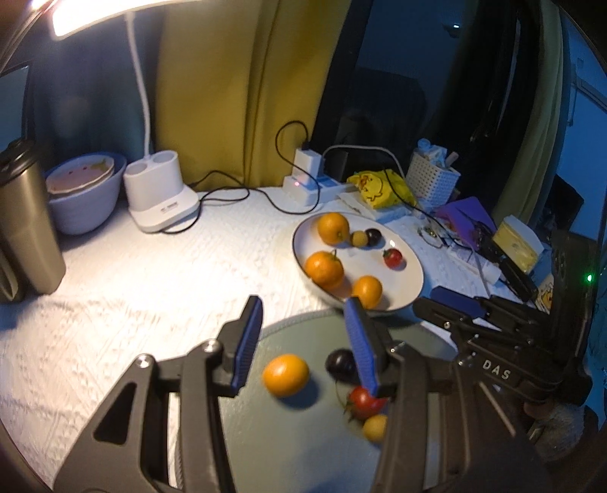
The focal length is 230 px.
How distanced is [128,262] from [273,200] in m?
0.256

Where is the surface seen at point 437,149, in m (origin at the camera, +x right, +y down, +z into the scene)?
(0.307, -0.216, 0.429)

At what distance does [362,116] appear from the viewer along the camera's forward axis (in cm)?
49.3

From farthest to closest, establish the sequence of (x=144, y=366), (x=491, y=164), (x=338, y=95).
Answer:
(x=491, y=164), (x=338, y=95), (x=144, y=366)

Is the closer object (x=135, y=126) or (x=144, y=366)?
(x=144, y=366)

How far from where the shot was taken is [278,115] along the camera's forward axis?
13.25 inches

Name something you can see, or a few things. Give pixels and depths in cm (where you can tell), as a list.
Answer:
- white plate (401, 281): 28.8 cm
- bowl (85, 193)
- steel tumbler (26, 223)
- grey-green plate (288, 435): 13.3 cm
- dark fruit (339, 364): 17.3 cm
- red tomato (392, 258): 29.7 cm

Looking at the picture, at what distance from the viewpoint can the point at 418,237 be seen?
39.9cm

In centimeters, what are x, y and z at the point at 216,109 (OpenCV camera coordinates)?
(-12.5, -19.8, 28.2)

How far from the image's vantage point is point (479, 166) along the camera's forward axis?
77.7 cm

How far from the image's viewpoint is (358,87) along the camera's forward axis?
424 millimetres

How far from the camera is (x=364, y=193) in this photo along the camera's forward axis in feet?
1.339

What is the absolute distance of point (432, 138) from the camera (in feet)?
2.322

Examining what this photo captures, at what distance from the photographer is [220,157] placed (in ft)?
1.162

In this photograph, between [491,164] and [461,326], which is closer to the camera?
[461,326]

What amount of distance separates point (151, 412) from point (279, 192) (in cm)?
40.4

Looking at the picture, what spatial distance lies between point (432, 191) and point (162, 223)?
524 mm

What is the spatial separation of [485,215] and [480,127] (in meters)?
0.565
